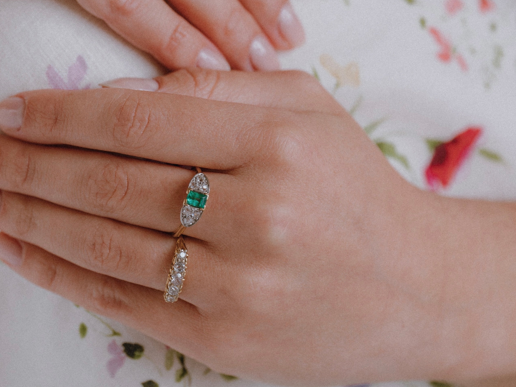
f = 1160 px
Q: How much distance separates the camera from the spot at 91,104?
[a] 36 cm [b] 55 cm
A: a
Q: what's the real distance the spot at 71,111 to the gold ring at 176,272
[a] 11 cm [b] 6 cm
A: b
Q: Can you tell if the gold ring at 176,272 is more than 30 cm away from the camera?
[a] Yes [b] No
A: a
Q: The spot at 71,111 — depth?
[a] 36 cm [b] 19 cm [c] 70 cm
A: a
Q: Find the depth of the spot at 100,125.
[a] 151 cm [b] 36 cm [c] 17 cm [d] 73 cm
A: b
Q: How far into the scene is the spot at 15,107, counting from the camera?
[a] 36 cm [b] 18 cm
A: a
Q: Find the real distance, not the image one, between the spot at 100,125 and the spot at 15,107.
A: 3 cm
